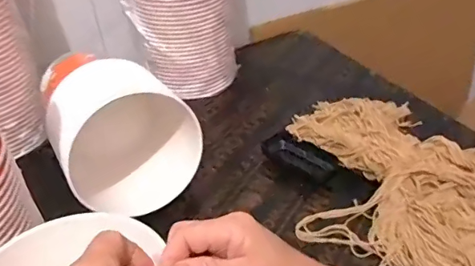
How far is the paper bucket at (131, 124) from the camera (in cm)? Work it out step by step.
Opposite edges: (121, 58), (121, 214)
Real span ≈ 19.7 cm
Span in the image = 214 - 58 = 156 px
Focal length ≈ 460 px
Depth = focal length · real span / span in the image = 460 · 19.7 / 156 = 58.1 cm
